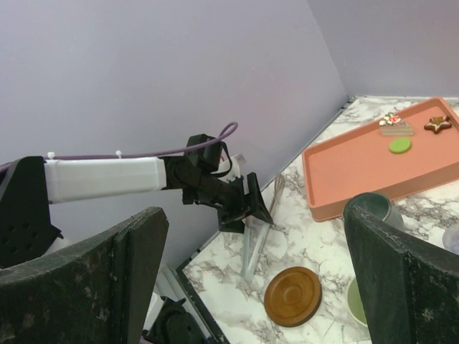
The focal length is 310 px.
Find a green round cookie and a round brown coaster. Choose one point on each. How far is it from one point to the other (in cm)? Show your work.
Green round cookie: pixel (401, 143), depth ≈ 66.6 cm
Round brown coaster: pixel (293, 293), depth ≈ 55.1 cm
Difference in the image plane ≈ 36.8 cm
Depth difference = 66.6 − 55.1 = 11.5 cm
Straight-line distance = √(difference in the image plane² + depth difference²) = √(36.8² + 11.5²) = 38.6 cm
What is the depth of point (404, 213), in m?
0.56
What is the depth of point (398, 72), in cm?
79.4
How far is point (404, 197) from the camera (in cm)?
59.0
